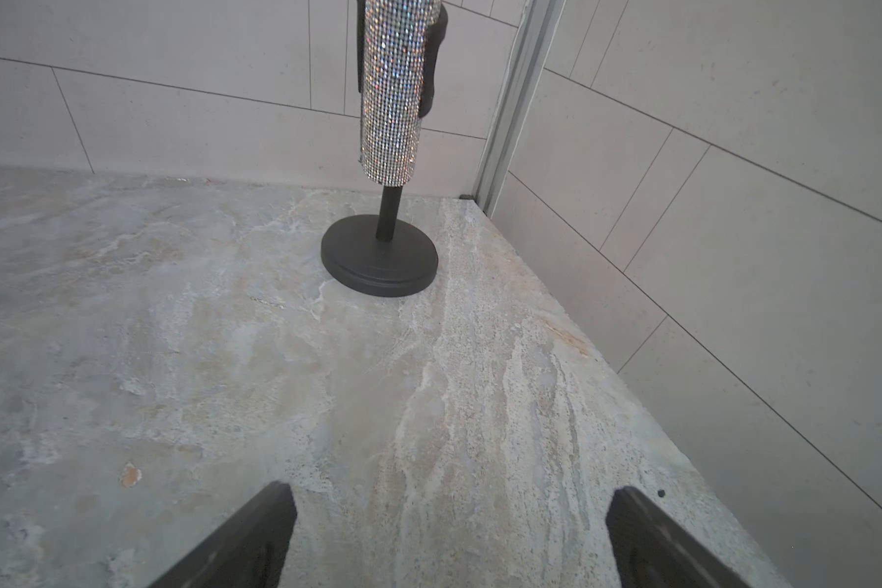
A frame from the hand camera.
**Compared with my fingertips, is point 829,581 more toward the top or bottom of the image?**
bottom

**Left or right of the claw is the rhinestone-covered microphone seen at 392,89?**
left

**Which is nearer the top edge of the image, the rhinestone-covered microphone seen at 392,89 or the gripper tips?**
the rhinestone-covered microphone seen at 392,89

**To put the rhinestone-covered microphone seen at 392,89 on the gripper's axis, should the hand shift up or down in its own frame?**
up

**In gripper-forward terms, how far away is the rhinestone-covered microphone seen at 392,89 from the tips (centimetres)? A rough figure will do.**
18

